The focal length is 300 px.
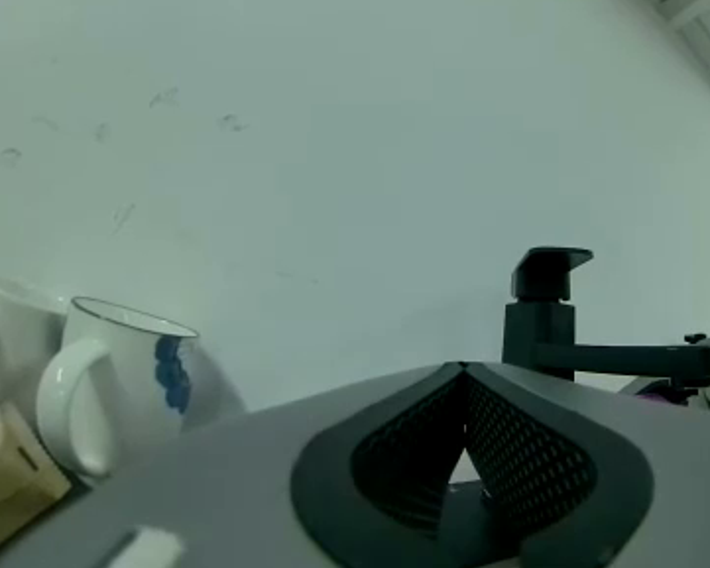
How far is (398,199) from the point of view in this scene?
249mm

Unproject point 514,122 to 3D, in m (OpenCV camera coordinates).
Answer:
(0.181, -0.192, 0.282)

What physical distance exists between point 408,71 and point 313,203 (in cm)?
18.2

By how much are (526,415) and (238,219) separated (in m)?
0.222

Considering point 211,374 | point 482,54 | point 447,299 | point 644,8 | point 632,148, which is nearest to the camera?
point 211,374

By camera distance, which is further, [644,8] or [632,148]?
[644,8]

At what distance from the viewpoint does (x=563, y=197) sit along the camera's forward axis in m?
0.282

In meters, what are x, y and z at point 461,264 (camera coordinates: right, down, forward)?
(0.092, -0.016, 0.251)

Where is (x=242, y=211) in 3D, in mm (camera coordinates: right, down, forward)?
(-86, -52, 229)

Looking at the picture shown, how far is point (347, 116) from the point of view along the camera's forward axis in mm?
249

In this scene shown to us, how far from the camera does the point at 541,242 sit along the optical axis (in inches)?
10.55

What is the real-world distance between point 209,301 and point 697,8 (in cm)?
252.1

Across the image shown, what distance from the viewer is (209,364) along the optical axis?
21.6cm

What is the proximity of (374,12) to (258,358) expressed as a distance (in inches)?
14.70

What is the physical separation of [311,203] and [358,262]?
60 millimetres

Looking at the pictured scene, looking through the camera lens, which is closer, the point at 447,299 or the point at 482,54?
the point at 447,299

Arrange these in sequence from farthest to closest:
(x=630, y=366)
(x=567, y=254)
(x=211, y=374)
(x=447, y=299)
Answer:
(x=447, y=299), (x=211, y=374), (x=567, y=254), (x=630, y=366)

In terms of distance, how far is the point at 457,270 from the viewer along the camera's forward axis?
25.0 centimetres

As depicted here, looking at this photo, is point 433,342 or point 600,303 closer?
point 433,342

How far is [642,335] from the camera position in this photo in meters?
0.280

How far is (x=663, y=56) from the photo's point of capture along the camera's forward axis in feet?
1.552

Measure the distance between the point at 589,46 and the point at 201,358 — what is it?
0.788 meters

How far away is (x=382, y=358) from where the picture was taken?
0.766 ft
